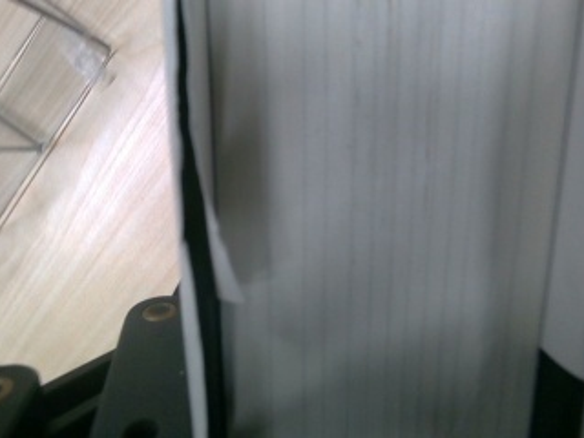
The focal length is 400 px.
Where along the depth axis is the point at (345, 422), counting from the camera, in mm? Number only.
62
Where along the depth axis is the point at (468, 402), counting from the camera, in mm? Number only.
62
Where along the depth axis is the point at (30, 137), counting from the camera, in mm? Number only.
258
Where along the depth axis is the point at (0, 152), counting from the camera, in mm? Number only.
258
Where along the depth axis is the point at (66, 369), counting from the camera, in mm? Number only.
292
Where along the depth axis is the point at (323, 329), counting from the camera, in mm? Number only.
60
